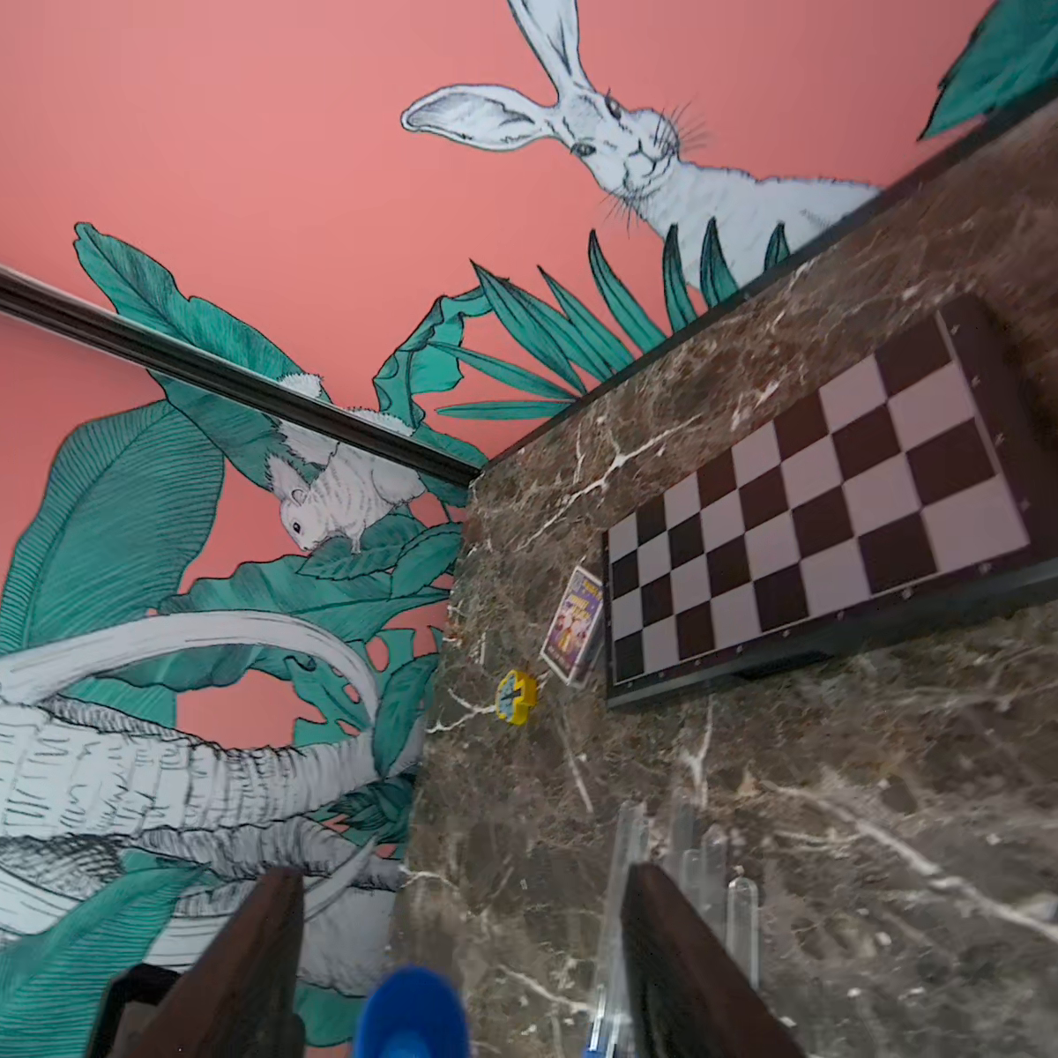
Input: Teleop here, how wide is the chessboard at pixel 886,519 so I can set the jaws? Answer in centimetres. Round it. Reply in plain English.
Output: Close to 14 centimeters.
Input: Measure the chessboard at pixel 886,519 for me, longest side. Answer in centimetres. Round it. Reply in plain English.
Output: Roughly 27 centimeters at its longest.
